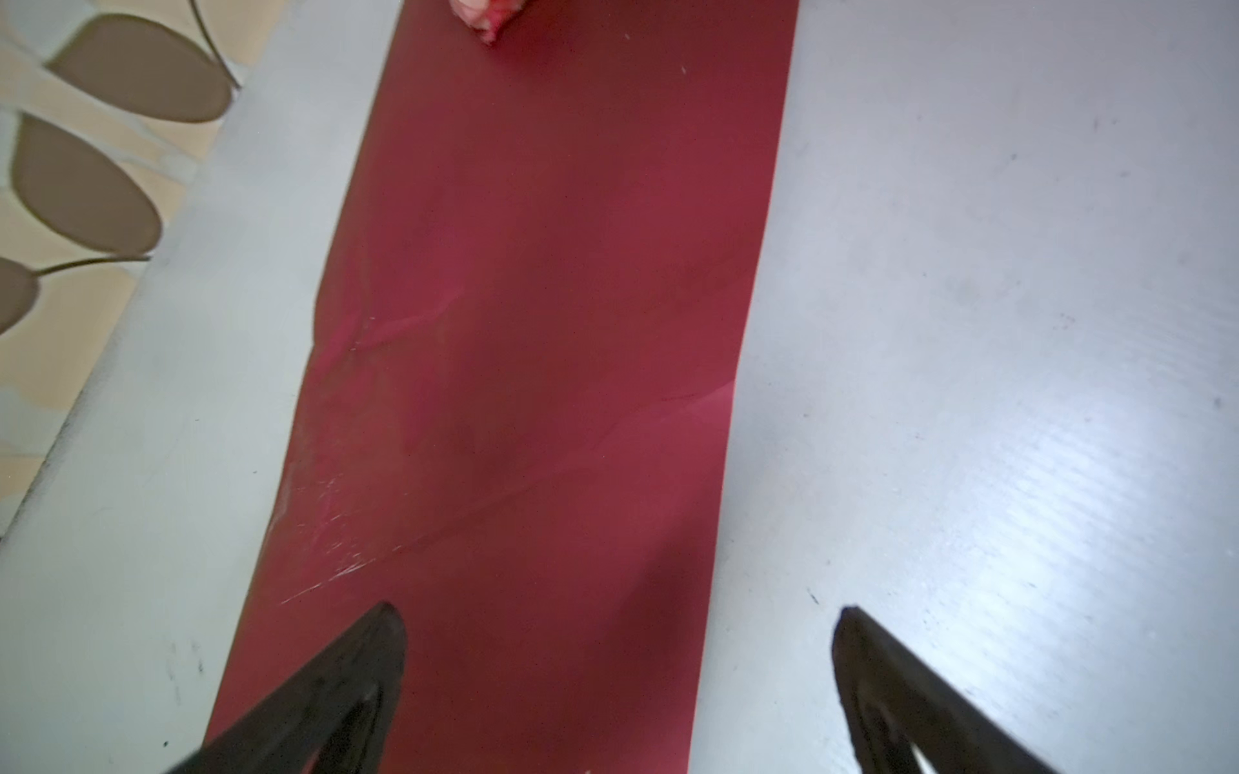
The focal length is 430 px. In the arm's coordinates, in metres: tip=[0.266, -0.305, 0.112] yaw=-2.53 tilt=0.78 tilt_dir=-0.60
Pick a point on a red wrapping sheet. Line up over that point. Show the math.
Red wrapping sheet: pixel (501, 487)
Spot straight below the gripper: (687, 572)
Error right in the picture: about -0.093 m
Error up in the picture: about 0.033 m
Picture right, in the arm's axes = (cos(yaw), sin(yaw)) = (cos(-2.53), sin(-2.53)) = (-0.819, -0.574)
Picture up, in the arm's axes = (-sin(yaw), cos(yaw)) = (0.574, -0.819)
Move = error right * picture right + error up * picture up = -0.093 * (-0.819, -0.574) + 0.033 * (0.574, -0.819) = (0.095, 0.026) m
Target = tip + move = (0.266, -0.305) + (0.095, 0.026) = (0.361, -0.279) m
Length of the move = sqrt(0.095^2 + 0.026^2) = 0.098 m
Lined up already (within 0.02 m)? 0.098 >= 0.02, so no
